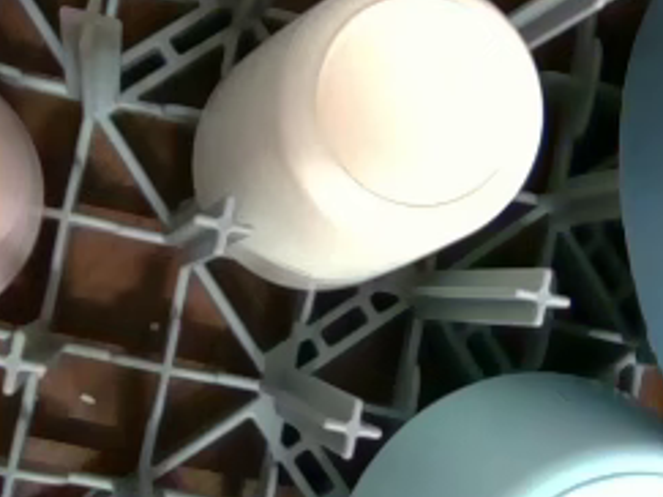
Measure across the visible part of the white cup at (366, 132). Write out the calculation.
Real span ≈ 5.5 cm
Opposite edges: (300, 16), (433, 248)
Span in the image = √((433 − 300)² + (248 − 16)²) = 267 px
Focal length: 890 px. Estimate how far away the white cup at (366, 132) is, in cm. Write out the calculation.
Distance from the camera = focal length × real span / span in the image = 890 × 5.5 / 267 = 18.3 cm
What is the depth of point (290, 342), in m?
0.27
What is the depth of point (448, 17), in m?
0.18
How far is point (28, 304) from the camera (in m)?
0.27
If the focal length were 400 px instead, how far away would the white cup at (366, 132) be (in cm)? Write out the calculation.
Distance from the camera = focal length × real span / span in the image = 400 × 5.5 / 267 = 8.2 cm
